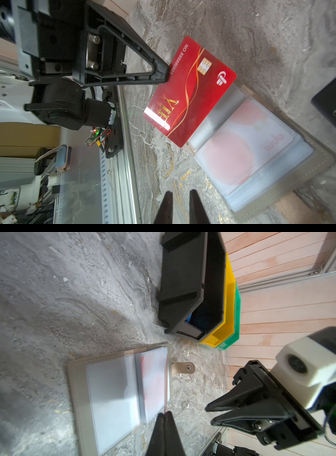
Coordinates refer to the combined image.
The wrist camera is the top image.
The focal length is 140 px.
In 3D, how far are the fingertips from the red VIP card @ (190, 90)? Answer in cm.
8.3cm.
